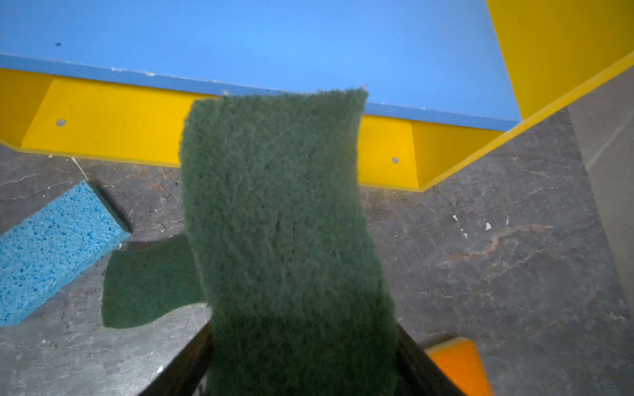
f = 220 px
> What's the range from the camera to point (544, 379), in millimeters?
254
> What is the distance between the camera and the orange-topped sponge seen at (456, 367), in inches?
9.0
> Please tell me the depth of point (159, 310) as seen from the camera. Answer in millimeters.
212
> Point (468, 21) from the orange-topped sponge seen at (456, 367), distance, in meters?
0.314
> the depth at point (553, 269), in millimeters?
295
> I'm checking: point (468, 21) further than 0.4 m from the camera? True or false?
False
